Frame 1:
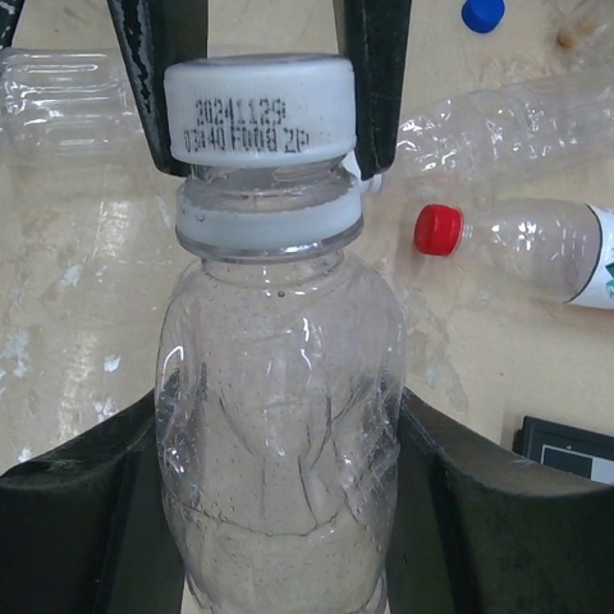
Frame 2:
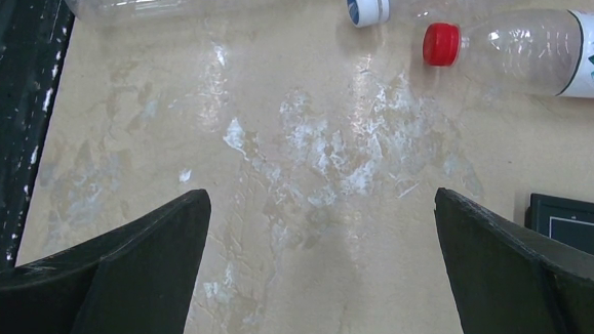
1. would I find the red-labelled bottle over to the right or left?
right
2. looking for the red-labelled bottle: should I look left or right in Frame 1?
right
